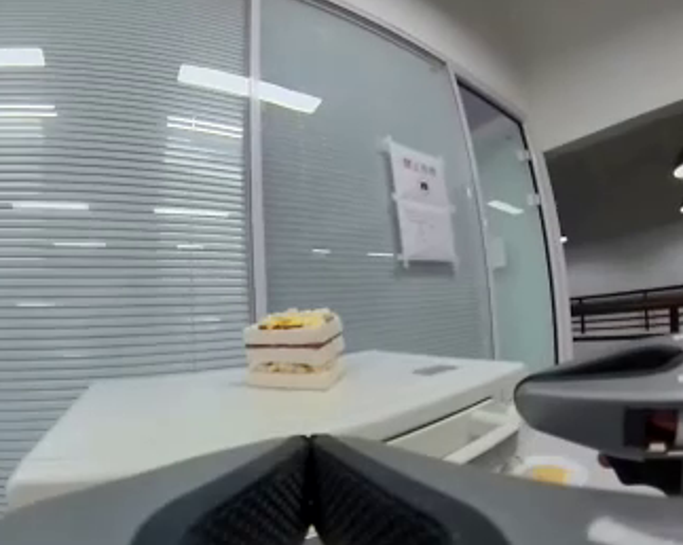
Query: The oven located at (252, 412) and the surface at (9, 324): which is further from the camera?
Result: The surface at (9, 324).
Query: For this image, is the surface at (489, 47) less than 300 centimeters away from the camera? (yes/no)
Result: Yes.
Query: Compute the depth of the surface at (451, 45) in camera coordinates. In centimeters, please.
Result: 162.3 centimeters.
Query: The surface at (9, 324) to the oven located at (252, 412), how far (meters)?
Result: 0.667 meters.
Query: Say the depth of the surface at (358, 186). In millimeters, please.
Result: 1040 millimeters.
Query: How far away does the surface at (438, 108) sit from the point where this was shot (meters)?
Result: 1.404 meters.
